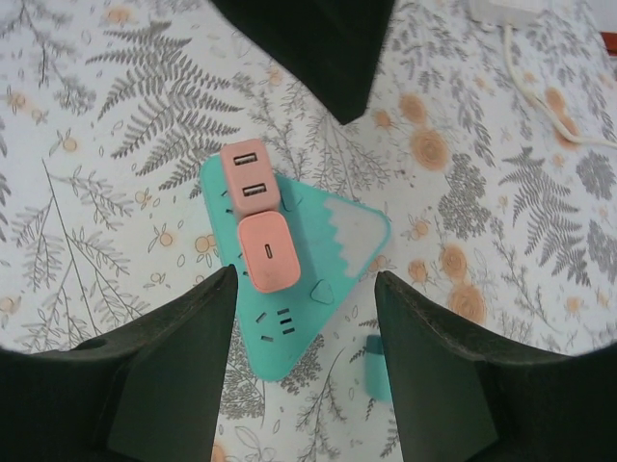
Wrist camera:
Query: How far ahead of the fingertips is the teal triangular socket at (289, 342), measured along the gripper's pointing direction?
Result: 0.7 in ahead.
Query: Given the gripper's current pointing direction, how far ahead of the fingertips is the apparently seated pink blocky plug at (266, 251)?
Result: About 1.6 in.
Query: Which way is the apparently seated pink blocky plug at (266, 251), left or right of the gripper jaws?
Result: left
